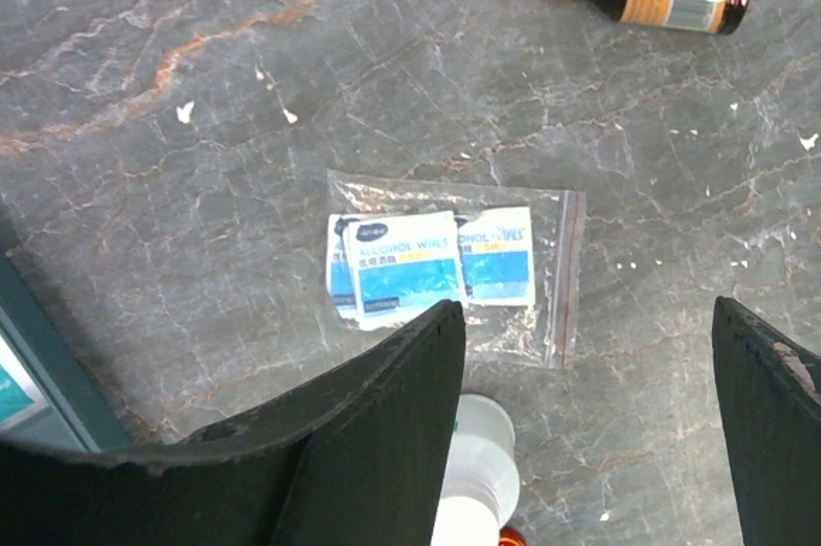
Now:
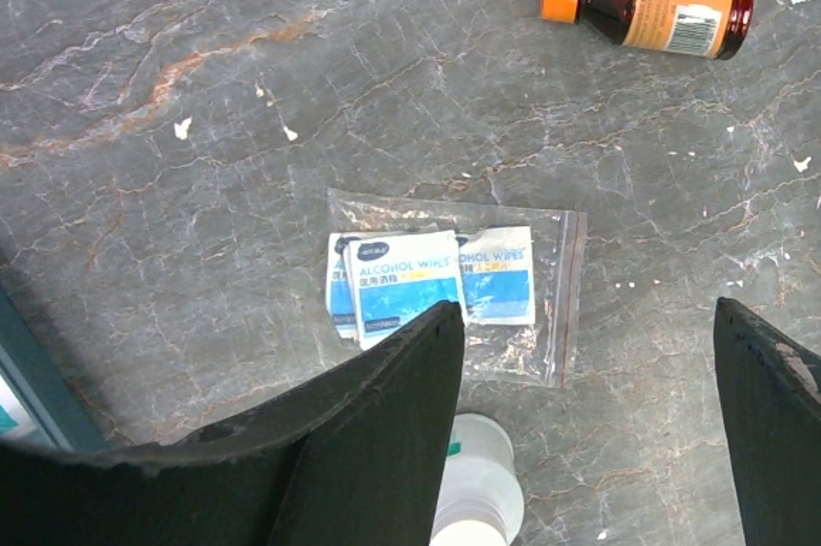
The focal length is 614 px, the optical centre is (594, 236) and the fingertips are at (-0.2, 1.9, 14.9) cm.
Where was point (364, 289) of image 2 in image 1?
[363, 270]
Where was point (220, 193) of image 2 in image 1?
[222, 175]
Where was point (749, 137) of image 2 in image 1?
[753, 115]
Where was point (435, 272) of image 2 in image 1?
[433, 253]
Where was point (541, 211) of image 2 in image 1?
[540, 191]
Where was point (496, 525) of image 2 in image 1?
[488, 503]
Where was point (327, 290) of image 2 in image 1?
[328, 271]
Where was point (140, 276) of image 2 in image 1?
[147, 258]
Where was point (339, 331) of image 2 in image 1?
[339, 312]
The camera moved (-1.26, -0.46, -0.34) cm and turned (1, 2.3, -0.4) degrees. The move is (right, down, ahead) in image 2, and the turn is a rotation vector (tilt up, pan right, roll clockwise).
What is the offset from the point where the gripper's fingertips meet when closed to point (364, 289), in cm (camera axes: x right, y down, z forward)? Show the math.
In image 1: (363, 270)
Lens distortion: small
Corrected for the turn = (363, 270) rotated by (-1, -2.3, 0.4) degrees = (334, 280)
Disparity in x = 334 - 364 = -30 px
Pixels from centre = 334 - 594 = -260 px
Depth = (focal length × move right - pixels from centre × move ahead) / disparity = (614 × (-1.26) - (-260) × (-0.34)) / (-30) = (-773.64 - 88.4) / (-30) = -862.04 / (-30) = 28.7 cm
Right of the camera = (x - centre x) × depth / focal length = (364 - 594) × 28.7 / 614 = -10.8 cm
Down from the camera = (y - centre y) × depth / focal length = (289 - 236) × 28.7 / 614 = 2.5 cm
From the fingertips = (right, down, depth) - fingertips = (-10.8, 2.5, 28.7) - (-0.2, 1.9, 14.9) = (-10.6, 0.6, 13.8) cm
Would the fingertips close on that exact spot? no
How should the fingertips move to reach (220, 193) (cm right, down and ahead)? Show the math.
In image 1: (222, 175)
Lens distortion: small
Corrected for the turn = (222, 175) rotated by (-1, -2.3, 0.4) degrees = (189, 182)
Disparity in x = 189 - 220 = -31 px
Pixels from centre = 189 - 594 = -405 px
Depth = (focal length × move right - pixels from centre × move ahead) / disparity = (614 × (-1.26) - (-405) × (-0.34)) / (-31) = (-773.64 - 137.7) / (-31) = -911.34 / (-31) = 29.4 cm
Right of the camera ≈ -18.1 cm
Down from the camera ≈ -2.1 cm
From the fingertips = (right, down, depth) - fingertips = (-18.1, -2.1, 29.4) - (-0.2, 1.9, 14.9) = (-17.9, -4.0, 14.5) cm
Would the fingertips close on that exact spot? no
